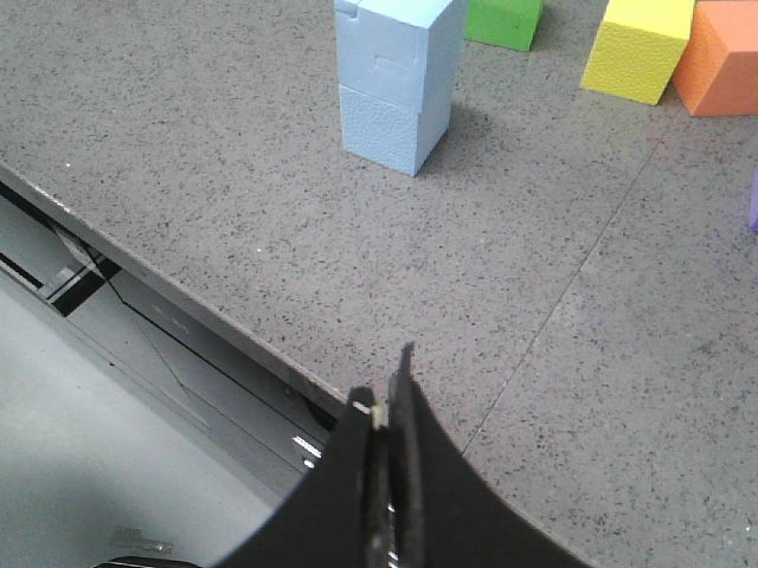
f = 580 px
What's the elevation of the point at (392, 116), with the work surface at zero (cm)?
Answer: Its height is 4.8 cm.
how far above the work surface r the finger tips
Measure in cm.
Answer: I'd estimate 19.6 cm.
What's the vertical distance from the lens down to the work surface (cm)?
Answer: The camera is at 31.1 cm.
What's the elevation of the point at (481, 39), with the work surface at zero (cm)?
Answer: It's 0.0 cm up.
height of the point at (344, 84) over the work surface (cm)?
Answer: Its height is 6.0 cm.
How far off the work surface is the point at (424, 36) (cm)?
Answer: Its height is 11.3 cm.
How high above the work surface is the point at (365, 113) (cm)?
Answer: Its height is 4.2 cm.
